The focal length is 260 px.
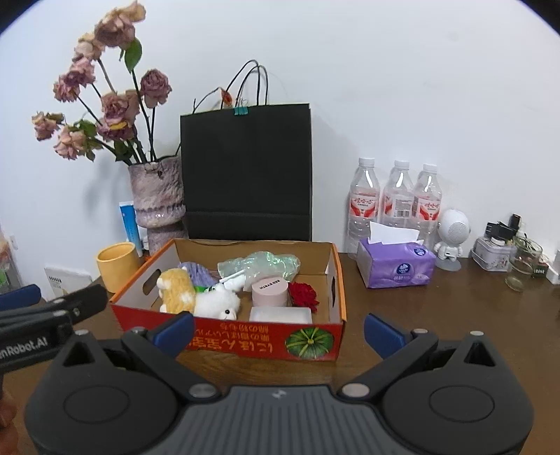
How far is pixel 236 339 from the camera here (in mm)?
312

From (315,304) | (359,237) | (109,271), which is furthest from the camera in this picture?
(359,237)

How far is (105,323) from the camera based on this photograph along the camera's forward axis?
1.237 feet

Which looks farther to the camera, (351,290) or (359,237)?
(359,237)

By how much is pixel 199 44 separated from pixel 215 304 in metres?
0.581

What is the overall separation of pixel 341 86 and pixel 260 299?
45.4cm

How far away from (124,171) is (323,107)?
0.560 meters

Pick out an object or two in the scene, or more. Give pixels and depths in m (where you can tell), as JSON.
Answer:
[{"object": "small white tube", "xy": [232, 280], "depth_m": 0.405}, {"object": "purple tissue pack", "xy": [395, 265], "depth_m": 0.439}, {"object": "yellow-and-white plush toy", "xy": [196, 296], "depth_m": 0.370}, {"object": "crumpled clear plastic bag", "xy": [260, 264]}, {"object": "black paper bag", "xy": [246, 168], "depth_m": 0.453}, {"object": "lilac knitted pouch", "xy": [197, 273], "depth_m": 0.479}]

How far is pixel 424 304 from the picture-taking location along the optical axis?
16.11 inches

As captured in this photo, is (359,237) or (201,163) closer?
(201,163)

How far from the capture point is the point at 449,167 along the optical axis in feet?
1.592

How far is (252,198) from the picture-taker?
0.475m

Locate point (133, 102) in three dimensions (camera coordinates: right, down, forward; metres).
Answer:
(-0.266, -0.273, 0.358)

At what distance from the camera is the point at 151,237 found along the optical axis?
22.25 inches

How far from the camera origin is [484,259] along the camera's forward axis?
1.629 ft

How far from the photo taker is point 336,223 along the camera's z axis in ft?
1.954

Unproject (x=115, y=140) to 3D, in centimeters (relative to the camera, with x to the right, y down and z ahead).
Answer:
(-31.6, -21.5, 39.2)

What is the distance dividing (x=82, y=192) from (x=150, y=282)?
0.563 m
